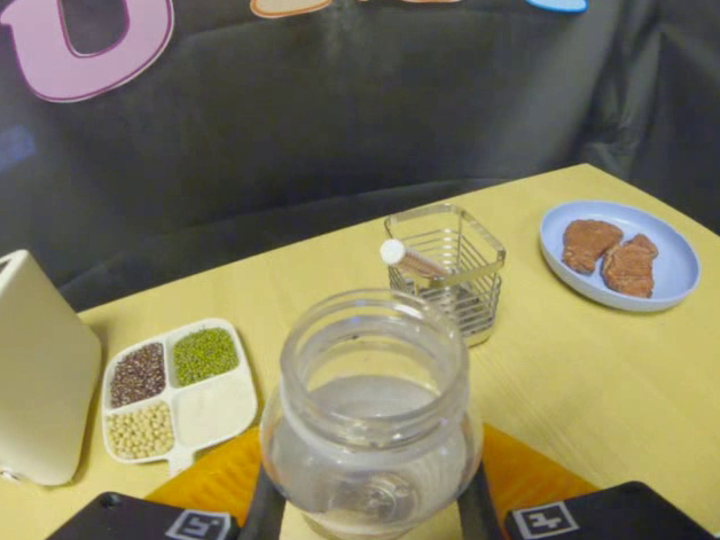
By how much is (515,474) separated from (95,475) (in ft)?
1.111

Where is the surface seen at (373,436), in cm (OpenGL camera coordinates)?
(0.3, -4.6, -8.2)

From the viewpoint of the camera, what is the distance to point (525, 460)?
0.099 meters

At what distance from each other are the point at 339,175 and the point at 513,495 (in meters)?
0.574

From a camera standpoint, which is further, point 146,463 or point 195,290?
point 195,290

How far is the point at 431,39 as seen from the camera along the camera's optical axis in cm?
50.7

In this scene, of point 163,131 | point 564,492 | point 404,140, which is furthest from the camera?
point 404,140

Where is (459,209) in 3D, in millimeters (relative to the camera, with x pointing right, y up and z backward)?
(87, 62, -319)

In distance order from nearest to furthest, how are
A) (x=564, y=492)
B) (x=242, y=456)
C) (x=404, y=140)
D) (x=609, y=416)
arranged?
(x=564, y=492) → (x=242, y=456) → (x=609, y=416) → (x=404, y=140)

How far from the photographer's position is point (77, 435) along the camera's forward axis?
0.765 feet

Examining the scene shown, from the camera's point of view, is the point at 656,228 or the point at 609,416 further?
the point at 656,228

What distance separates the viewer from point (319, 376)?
97mm

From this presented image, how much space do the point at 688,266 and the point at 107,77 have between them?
31.93 inches

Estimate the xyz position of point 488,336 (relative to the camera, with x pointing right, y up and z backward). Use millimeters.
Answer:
(113, -67, -311)

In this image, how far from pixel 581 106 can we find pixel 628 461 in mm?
832

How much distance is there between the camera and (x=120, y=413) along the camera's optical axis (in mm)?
256

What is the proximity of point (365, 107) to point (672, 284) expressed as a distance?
51.9 cm

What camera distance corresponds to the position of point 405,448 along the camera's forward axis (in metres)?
0.085

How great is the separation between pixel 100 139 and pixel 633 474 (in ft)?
2.409

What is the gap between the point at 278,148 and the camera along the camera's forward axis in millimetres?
532

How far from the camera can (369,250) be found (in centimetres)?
44.6

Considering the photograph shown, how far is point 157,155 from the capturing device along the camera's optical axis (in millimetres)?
466

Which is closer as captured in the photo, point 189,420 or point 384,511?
point 384,511
